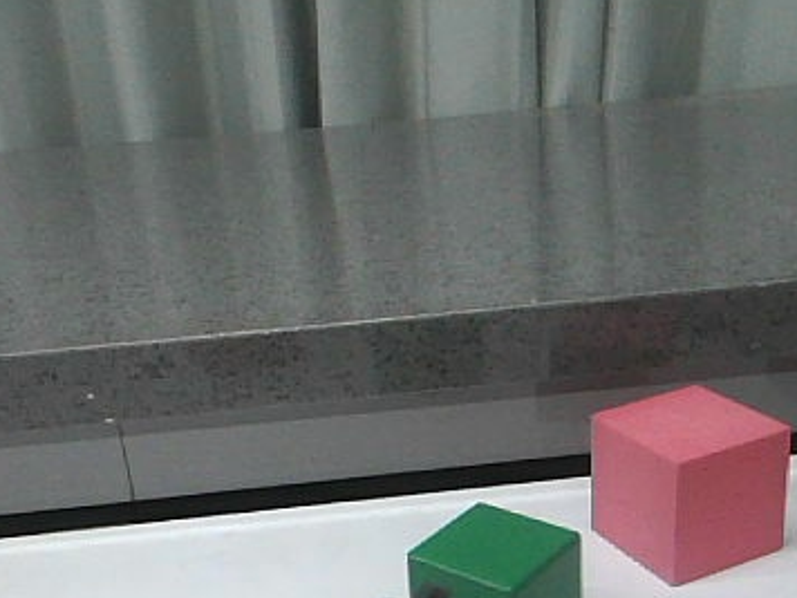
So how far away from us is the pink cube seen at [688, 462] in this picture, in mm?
447

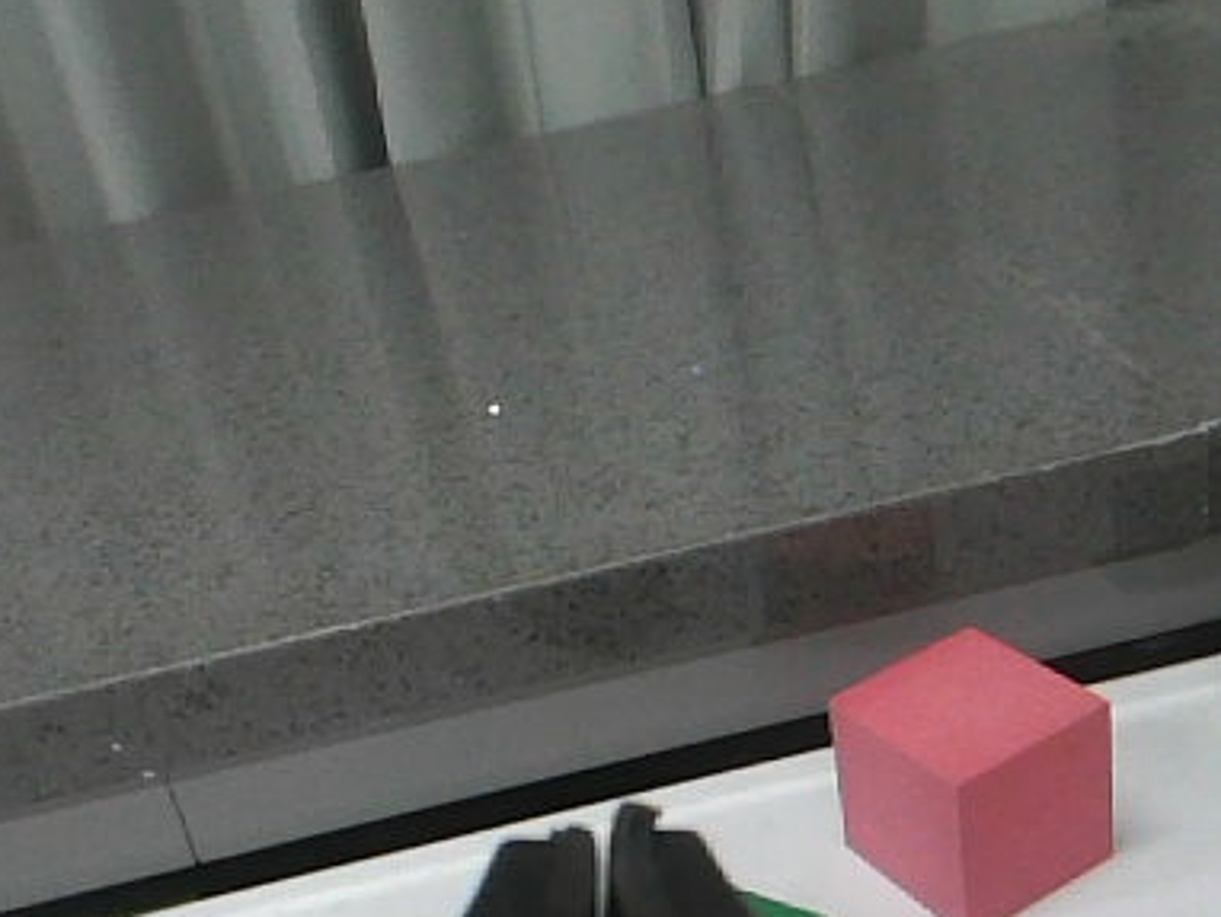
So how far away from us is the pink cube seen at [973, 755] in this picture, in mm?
462

